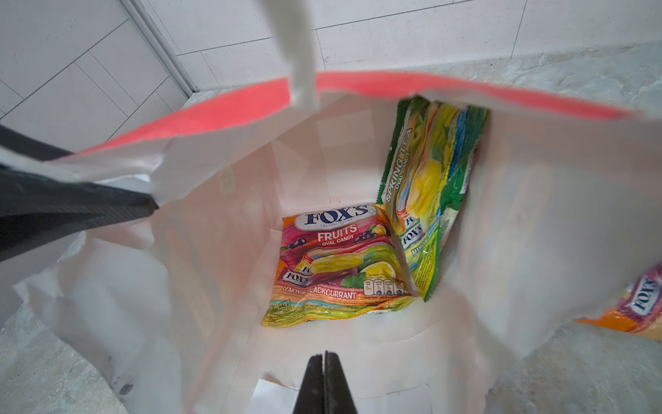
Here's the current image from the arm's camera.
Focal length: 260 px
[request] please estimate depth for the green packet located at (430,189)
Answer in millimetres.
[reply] about 219 millimeters
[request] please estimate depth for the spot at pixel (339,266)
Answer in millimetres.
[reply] about 256 millimeters
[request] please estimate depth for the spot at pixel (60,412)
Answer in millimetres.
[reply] about 286 millimeters
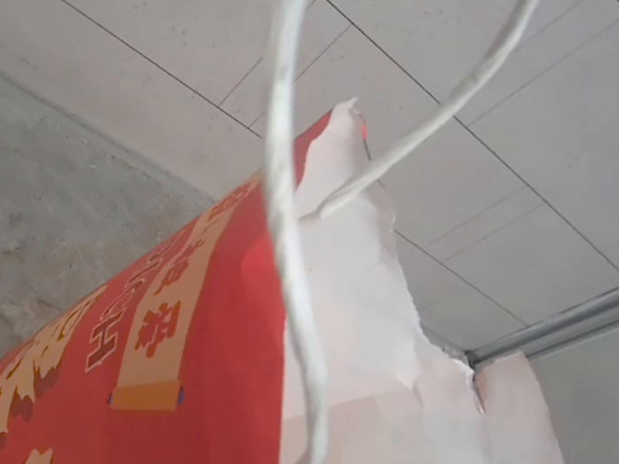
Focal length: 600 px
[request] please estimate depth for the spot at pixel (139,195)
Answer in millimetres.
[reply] about 530 millimeters
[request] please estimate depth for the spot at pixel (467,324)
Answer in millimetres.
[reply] about 883 millimeters
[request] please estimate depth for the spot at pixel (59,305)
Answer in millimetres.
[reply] about 401 millimeters
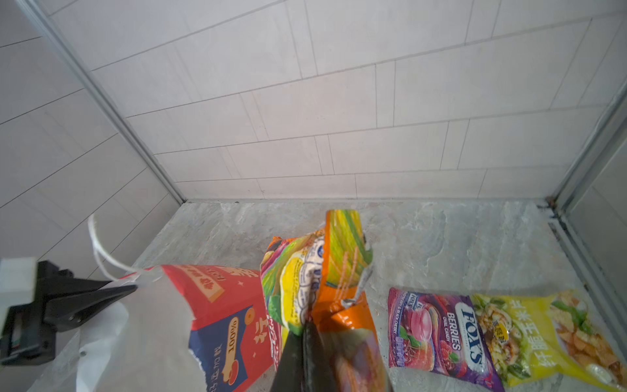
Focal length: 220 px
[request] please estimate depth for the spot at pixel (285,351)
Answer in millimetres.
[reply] about 76 millimeters
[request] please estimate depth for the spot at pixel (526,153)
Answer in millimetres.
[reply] about 471 millimeters
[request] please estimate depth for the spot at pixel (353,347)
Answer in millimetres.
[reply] about 84 millimeters
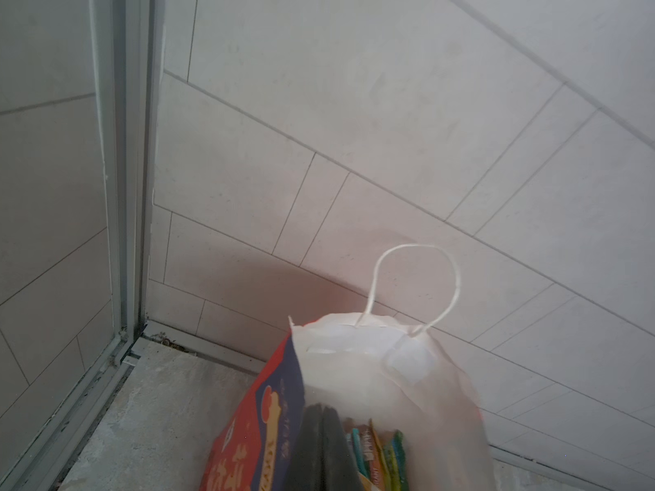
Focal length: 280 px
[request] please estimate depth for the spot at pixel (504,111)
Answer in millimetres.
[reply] about 255 millimeters
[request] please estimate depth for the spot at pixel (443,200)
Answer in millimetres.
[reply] about 302 millimeters
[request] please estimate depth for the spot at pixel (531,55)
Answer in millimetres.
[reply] about 233 millimeters
